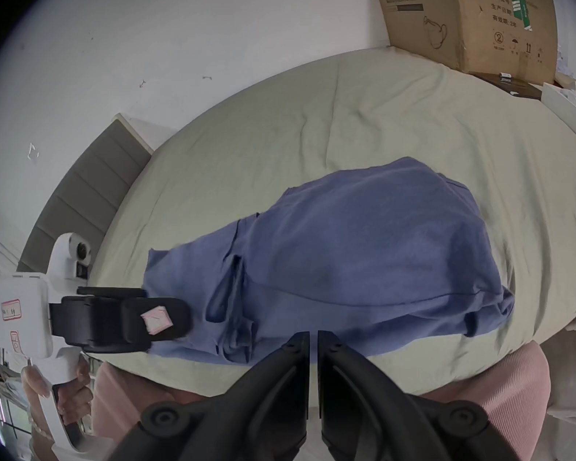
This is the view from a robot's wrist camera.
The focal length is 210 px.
More than 0.02 m between the camera and point (231, 417)? Reply YES or NO.
YES
What's the range from the camera to point (481, 189) in metres? Number only.
0.157
Distance of point (153, 238) from camera < 0.65 m? Reply YES or NO.
YES
What's the distance between point (153, 238) and point (481, 189) in metres? Number only.
0.558
Which is more close to camera, point (441, 92) or point (398, 333)?
point (398, 333)
How far off is point (231, 417) from point (140, 258) in metres? Number only.
0.457
What depth does the camera see point (325, 137) at in metres? Number only.
0.315
dist point (398, 333) to point (441, 92) in metres? Number only.
0.469
